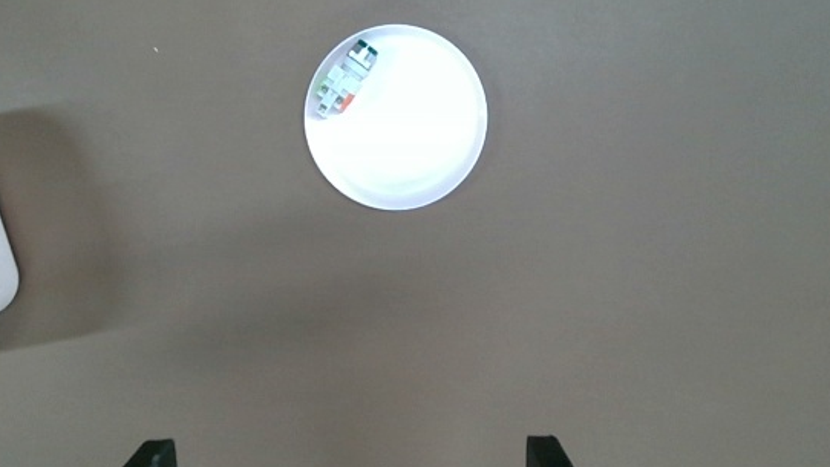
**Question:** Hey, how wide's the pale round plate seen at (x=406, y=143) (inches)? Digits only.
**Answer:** 7.2

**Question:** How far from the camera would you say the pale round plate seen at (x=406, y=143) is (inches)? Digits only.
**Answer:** 24.1

